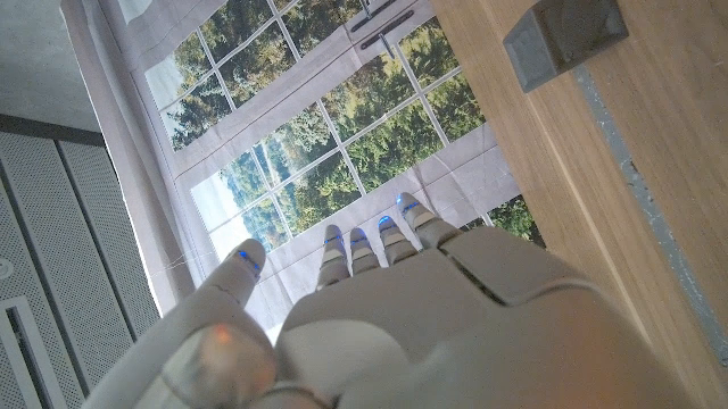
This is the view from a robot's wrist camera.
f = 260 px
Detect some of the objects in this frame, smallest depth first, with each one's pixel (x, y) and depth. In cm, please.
dark grey block: [553, 38]; 20.3 cm
window print curtain: [224, 124]; 64.8 cm

